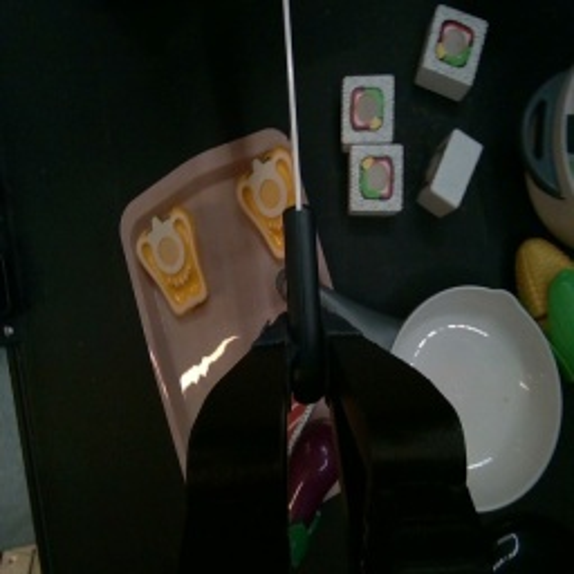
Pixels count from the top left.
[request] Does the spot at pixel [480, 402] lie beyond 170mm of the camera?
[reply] yes
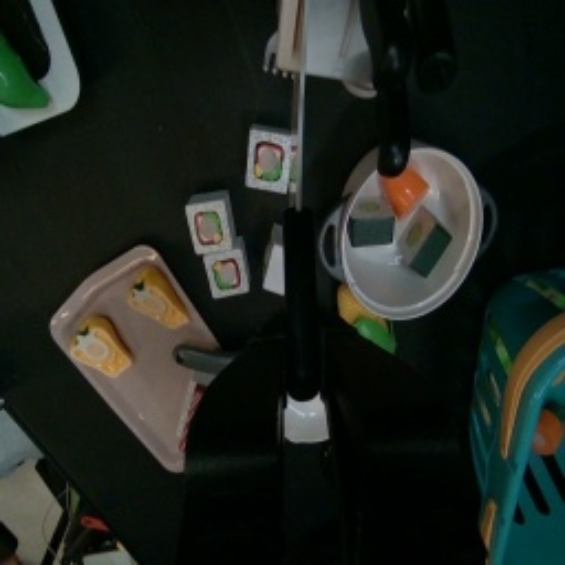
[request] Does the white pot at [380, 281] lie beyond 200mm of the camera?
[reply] yes
